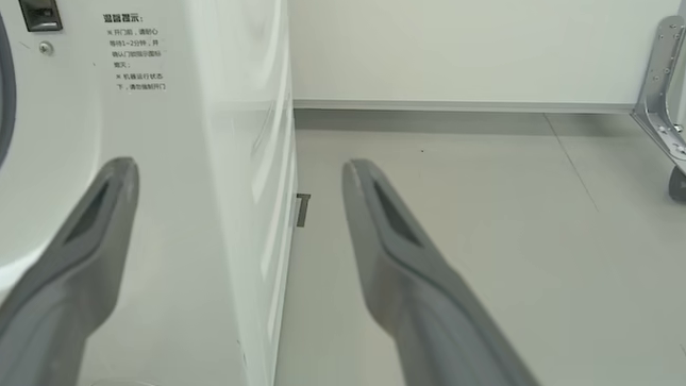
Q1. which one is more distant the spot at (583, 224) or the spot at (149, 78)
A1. The spot at (583, 224).

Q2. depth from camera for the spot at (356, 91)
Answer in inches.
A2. 38.3 inches.

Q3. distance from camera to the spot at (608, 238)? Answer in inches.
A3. 33.8 inches.

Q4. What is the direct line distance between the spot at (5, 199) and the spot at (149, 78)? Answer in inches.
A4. 6.9 inches.

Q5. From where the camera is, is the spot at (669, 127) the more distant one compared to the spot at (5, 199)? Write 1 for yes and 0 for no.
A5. 1

